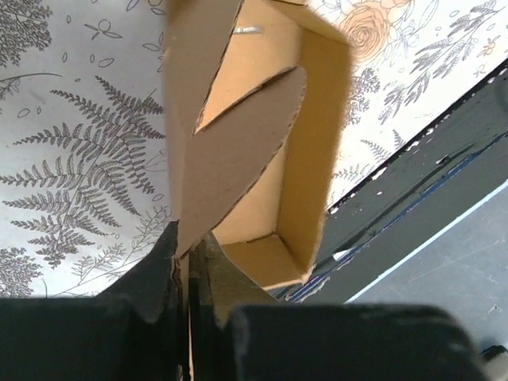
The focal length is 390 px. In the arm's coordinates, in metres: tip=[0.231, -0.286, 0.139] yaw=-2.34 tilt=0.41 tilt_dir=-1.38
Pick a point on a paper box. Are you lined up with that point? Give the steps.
Paper box: pixel (266, 144)
Spot straight below the gripper: (147, 114)
Gap right in the image ≈ 0.011 m
Gap up in the image ≈ 0.051 m (as if seen from straight overhead; perspective puts the point's pixel below the landing spot)
Image right, in the arm's axes = (cos(yaw), sin(yaw)) = (cos(-2.34), sin(-2.34)) = (-0.696, -0.718)
Image up, in the arm's axes = (-sin(yaw), cos(yaw)) = (0.718, -0.696)
Move = gap right × image right + gap up × image up = 0.011 × (-0.696, -0.718) + 0.051 × (0.718, -0.696) = (0.029, -0.043) m
New position = tip + move = (0.231, -0.286) + (0.029, -0.043) = (0.260, -0.329) m
Length of the move = √(0.029² + (-0.043)²) = 0.052 m
Lined up (within 0.02 m)? 0.052 ≥ 0.02, so no
